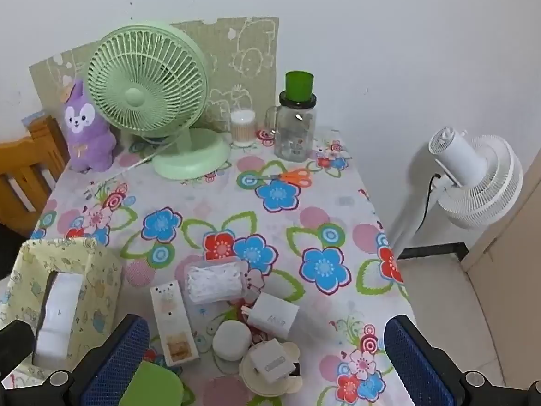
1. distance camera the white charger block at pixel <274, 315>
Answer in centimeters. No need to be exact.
Estimated at 36 centimeters.
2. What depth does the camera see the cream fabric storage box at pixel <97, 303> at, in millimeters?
The depth is 323 millimeters.
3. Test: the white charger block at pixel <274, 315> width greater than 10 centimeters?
No
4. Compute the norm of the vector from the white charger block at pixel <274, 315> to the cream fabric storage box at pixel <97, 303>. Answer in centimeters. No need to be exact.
They're about 24 centimeters apart.
